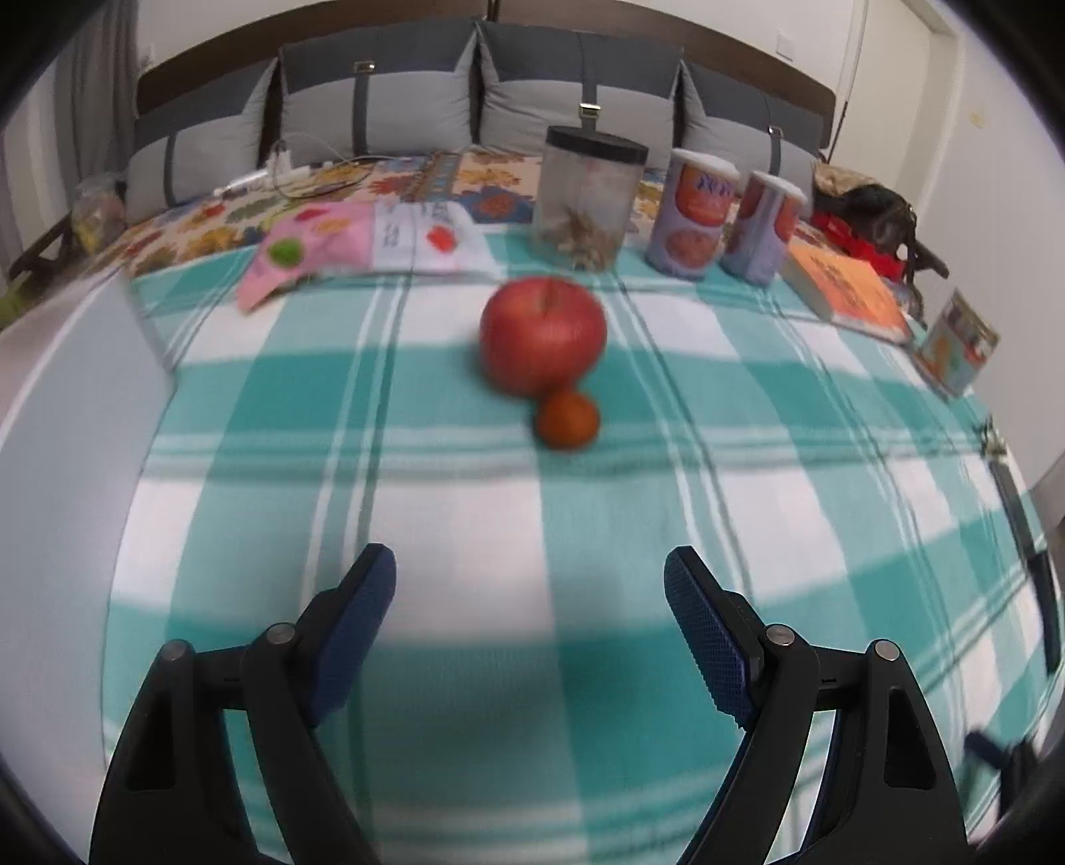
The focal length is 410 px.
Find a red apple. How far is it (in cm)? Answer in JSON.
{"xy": [541, 325], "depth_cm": 19.2}
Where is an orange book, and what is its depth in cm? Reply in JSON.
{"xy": [837, 287], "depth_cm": 36.4}
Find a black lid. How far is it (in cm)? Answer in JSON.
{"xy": [600, 145], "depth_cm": 25.0}
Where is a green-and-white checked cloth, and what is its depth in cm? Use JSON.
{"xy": [530, 713], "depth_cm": 12.7}
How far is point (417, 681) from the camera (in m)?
0.131
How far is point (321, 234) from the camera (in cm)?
25.7
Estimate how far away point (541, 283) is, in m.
0.204
